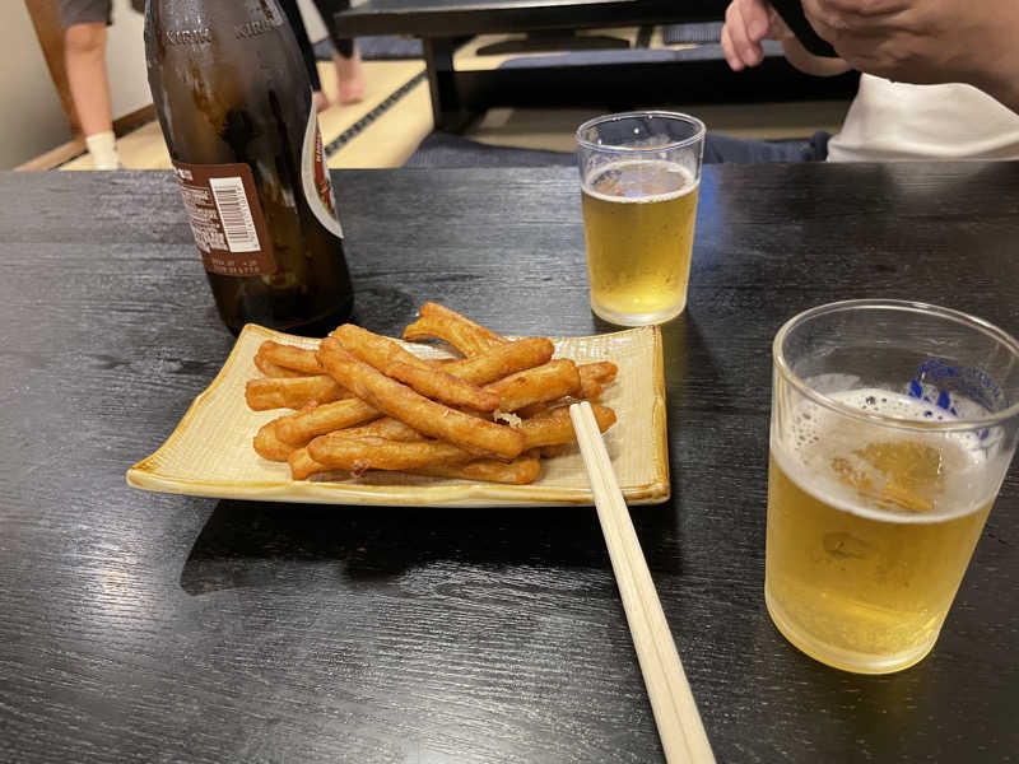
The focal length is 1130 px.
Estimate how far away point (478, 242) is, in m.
0.60
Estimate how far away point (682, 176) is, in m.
0.49
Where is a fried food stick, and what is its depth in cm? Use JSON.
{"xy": [363, 411], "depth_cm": 39.5}
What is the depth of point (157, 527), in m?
0.40
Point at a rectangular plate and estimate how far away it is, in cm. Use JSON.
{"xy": [559, 481], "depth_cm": 38.6}
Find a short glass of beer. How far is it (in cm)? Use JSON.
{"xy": [638, 213], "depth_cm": 48.0}
